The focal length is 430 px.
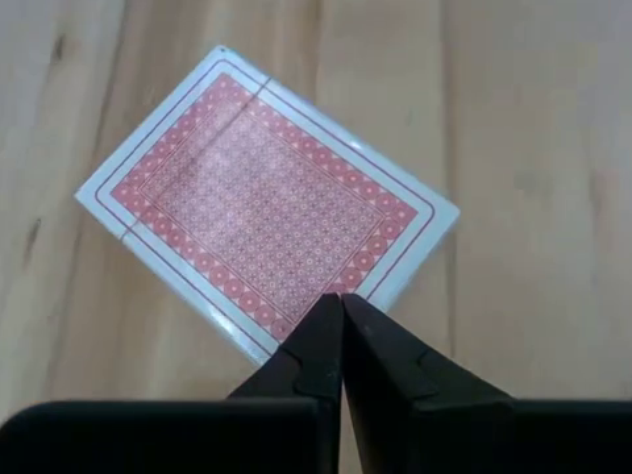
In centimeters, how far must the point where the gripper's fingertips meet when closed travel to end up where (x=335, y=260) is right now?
2.1

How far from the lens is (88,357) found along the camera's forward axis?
4.92 inches

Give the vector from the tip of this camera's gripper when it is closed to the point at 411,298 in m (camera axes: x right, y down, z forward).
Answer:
(0.020, -0.003, 0.013)

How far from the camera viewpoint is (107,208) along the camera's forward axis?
136 mm

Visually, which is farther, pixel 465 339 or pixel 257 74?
pixel 257 74

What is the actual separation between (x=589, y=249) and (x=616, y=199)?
0.058 ft

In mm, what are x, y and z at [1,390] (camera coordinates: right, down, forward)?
(-95, 46, 124)

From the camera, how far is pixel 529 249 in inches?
4.85

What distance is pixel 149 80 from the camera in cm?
14.6

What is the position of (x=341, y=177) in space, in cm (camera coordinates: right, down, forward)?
(0.8, -1.8, 13.2)

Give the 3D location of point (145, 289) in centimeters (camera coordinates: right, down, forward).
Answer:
(-5.2, 1.6, 12.9)

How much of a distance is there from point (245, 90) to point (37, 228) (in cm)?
8.2

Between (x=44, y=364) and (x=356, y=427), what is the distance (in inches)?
3.86

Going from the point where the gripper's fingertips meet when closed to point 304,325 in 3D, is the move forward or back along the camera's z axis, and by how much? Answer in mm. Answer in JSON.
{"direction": "back", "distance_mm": 24}

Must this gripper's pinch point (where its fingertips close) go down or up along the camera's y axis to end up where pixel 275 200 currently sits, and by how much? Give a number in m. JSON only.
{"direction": "up", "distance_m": 0.031}

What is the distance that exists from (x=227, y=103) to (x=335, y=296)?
7.8 cm

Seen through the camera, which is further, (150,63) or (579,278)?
(150,63)

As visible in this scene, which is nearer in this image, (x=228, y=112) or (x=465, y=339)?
(x=465, y=339)

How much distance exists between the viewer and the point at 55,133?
14.4 cm

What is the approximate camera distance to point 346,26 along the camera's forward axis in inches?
5.72

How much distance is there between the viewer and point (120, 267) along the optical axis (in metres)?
0.131

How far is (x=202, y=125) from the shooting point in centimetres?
14.1

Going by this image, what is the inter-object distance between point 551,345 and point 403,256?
0.046 metres

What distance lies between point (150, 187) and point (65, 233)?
0.031 meters

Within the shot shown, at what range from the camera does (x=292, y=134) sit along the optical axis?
137 millimetres
